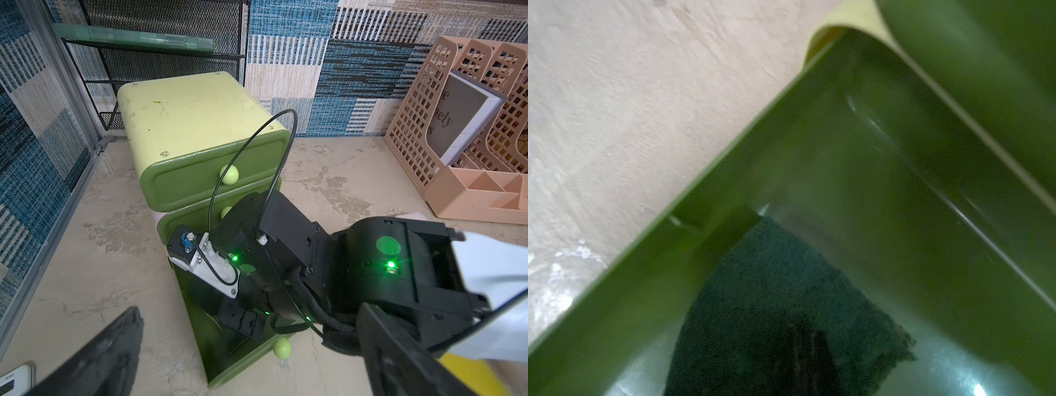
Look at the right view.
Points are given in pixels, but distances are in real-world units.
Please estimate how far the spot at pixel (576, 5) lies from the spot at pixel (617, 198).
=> Roughly 3.2 inches.
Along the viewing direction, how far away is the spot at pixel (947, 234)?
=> Roughly 5.2 inches.
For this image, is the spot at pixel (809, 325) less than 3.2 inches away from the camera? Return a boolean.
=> False
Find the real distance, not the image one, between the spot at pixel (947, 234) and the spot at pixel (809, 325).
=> Roughly 2.8 inches.
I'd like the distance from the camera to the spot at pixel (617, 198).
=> Roughly 4.8 inches.
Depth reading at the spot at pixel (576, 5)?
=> Roughly 5.1 inches.
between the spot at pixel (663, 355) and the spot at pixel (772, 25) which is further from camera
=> The spot at pixel (772, 25).
